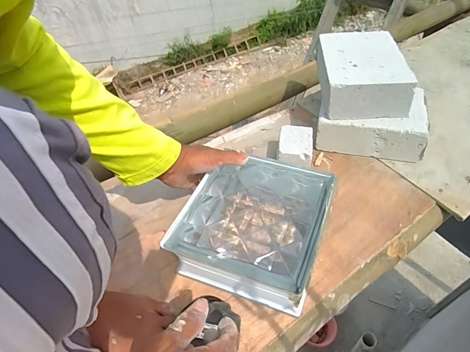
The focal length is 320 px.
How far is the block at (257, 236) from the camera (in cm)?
46.4
